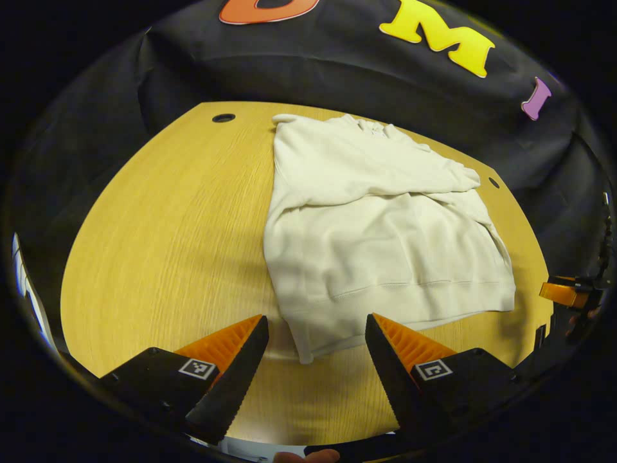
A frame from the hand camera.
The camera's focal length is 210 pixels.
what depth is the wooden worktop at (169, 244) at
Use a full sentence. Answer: In camera coordinates, the wooden worktop at (169, 244) has a depth of 7.7 inches.
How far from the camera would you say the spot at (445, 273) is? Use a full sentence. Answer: The camera is separated from the spot at (445, 273) by 8.1 inches.
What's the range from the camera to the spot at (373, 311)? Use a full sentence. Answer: In this image, the depth of the spot at (373, 311) is roughly 6.8 inches.
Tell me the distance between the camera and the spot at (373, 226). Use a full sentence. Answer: The camera's distance to the spot at (373, 226) comes out to 9.3 inches.
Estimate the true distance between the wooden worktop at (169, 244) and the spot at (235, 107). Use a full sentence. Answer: In the real scene, the wooden worktop at (169, 244) and the spot at (235, 107) are separated by 17.8 inches, point to point.
